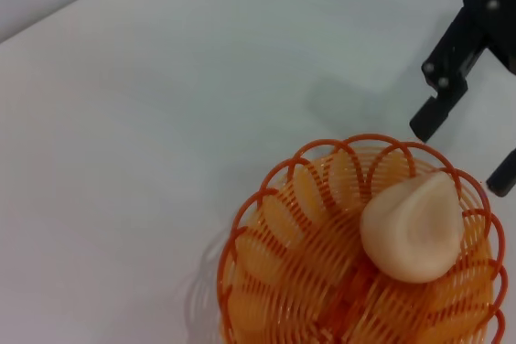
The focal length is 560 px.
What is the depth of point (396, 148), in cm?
33.4
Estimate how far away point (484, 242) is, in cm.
30.2
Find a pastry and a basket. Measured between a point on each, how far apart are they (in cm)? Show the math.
Pastry: pixel (413, 225), depth: about 28.4 cm
Basket: pixel (299, 272), depth: about 30.0 cm
Difference across the image: about 6.4 cm
Depth difference = 30.0 - 28.4 = 1.6 cm
Straight-line distance = sqrt(difference across the image^2 + depth difference^2) = sqrt(6.4^2 + 1.6^2) = 6.6 cm
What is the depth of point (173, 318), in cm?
29.1
